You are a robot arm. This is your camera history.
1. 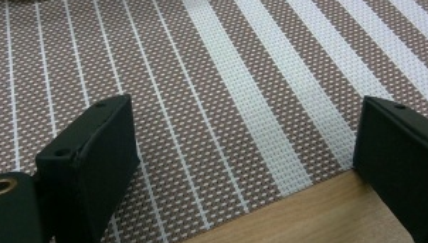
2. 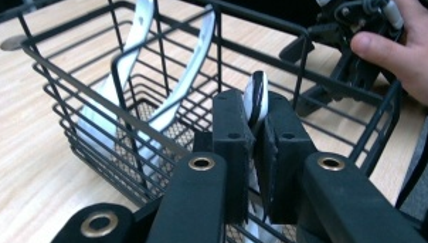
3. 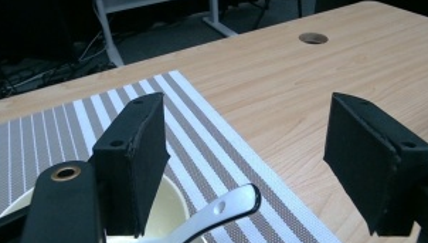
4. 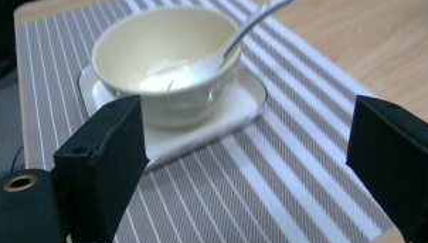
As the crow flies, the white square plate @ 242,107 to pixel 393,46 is 19.2 centimeters.
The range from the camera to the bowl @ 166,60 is 30.6 centimeters.
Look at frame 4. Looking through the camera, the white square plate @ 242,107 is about 28.4 centimeters away.
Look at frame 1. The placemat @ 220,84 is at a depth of 11.9 centimeters.
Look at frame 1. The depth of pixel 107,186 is 7.4 centimeters.
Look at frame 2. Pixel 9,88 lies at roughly 37.4 centimeters from the camera.
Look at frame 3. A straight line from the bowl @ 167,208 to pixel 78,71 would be 182.5 centimeters long.
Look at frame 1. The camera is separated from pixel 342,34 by 13.1 centimeters.
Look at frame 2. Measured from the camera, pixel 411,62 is 25.0 centimeters away.
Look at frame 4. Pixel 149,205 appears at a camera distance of 23.0 centimeters.
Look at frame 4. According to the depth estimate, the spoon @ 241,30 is 23.2 centimeters from the camera.
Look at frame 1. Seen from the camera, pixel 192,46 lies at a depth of 12.9 centimeters.
